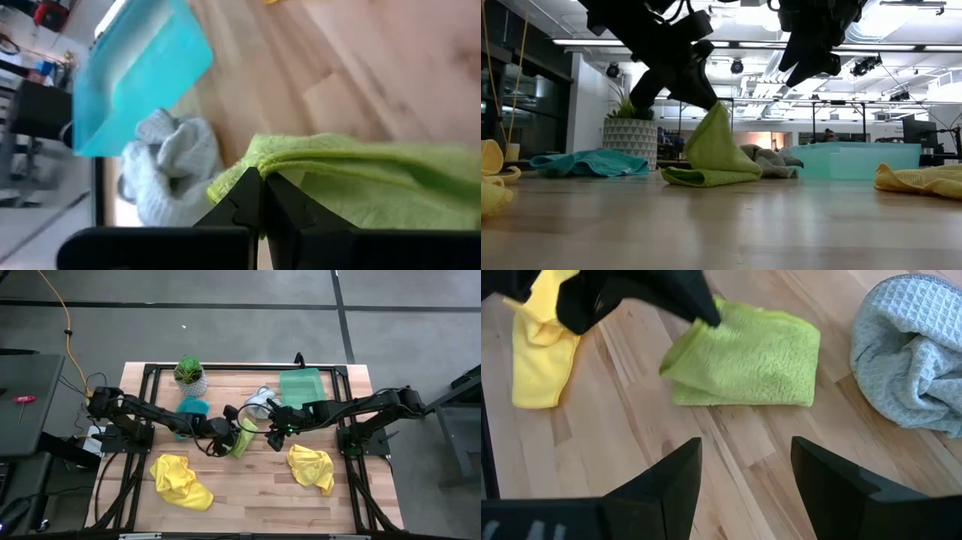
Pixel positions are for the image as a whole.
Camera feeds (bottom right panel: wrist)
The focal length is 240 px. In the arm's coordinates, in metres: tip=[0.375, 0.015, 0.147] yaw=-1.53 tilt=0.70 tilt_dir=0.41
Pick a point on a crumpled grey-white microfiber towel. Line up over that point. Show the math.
Crumpled grey-white microfiber towel: pixel (913, 353)
Spot straight below the gripper: (779, 463)
Gap right in the picture ~ 0.116 m
Gap up in the picture ~ 0.083 m
Picture right, in the arm's axes = (cos(yaw), sin(yaw)) = (cos(-1.53), sin(-1.53)) = (0.041, -0.999)
Picture up, in the arm's axes = (-sin(yaw), cos(yaw)) = (0.999, 0.041)
Move = gap right * picture right + gap up * picture up = 0.116 * (0.041, -0.999) + 0.083 * (0.999, 0.041) = (0.088, -0.112) m
New position = tip + move = (0.375, 0.015) + (0.088, -0.112) = (0.463, -0.097) m
Distance to move = sqrt(0.088**2 + (-0.112)**2) = 0.142 m
Lined up already (within 0.02 m)? 0.142 >= 0.02, so no
